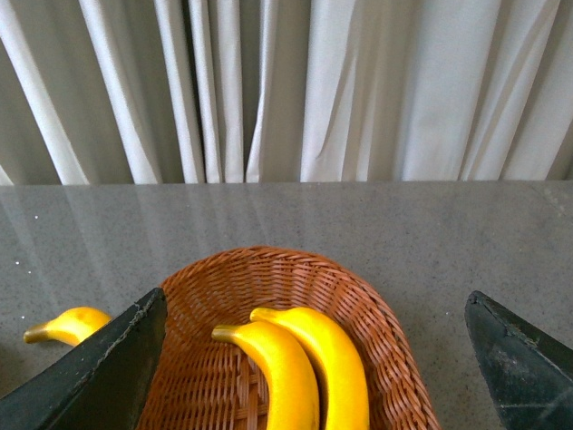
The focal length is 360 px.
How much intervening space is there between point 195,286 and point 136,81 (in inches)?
15.54

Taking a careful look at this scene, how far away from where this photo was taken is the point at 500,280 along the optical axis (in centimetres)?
43.7

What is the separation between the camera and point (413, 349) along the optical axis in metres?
0.357

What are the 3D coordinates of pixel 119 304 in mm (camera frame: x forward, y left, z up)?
(416, 194, -104)

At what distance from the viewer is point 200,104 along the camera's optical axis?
59.1 centimetres

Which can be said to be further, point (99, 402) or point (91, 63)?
point (91, 63)

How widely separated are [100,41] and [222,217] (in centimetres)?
31.6

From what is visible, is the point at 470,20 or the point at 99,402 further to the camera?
the point at 470,20

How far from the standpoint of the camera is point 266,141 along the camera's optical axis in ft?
2.064

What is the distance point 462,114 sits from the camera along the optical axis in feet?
1.866

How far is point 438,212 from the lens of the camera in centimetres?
57.1

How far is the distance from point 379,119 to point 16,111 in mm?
614

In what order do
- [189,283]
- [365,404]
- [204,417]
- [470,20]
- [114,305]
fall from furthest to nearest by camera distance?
[470,20] > [114,305] > [189,283] > [204,417] > [365,404]

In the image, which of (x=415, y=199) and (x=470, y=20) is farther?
(x=415, y=199)

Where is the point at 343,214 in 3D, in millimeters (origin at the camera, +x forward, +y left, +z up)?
(570, -89, 1)

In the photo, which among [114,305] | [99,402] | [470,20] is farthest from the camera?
[470,20]

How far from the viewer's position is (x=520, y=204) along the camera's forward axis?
0.588 meters

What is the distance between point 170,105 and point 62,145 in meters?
0.207

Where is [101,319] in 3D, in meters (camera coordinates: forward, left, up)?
(0.350, 0.181, -0.103)

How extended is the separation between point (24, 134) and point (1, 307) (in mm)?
361

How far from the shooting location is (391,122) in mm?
612

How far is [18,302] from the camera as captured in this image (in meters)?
0.420

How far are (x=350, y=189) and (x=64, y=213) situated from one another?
0.480 meters
